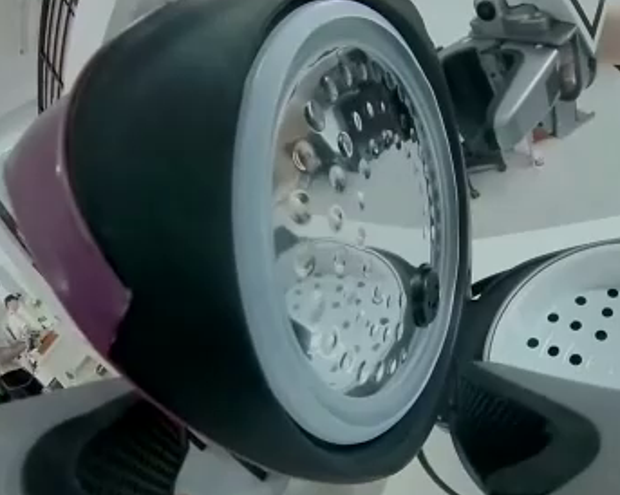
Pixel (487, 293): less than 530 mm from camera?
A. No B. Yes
B
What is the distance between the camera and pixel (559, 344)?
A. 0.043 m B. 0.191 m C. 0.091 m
B
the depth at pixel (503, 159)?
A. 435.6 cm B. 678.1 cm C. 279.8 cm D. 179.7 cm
D
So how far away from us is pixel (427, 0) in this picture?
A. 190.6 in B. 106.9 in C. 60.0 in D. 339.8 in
C
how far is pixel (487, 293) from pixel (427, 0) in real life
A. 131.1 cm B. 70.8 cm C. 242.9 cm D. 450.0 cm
C
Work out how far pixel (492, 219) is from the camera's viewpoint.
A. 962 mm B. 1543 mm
B
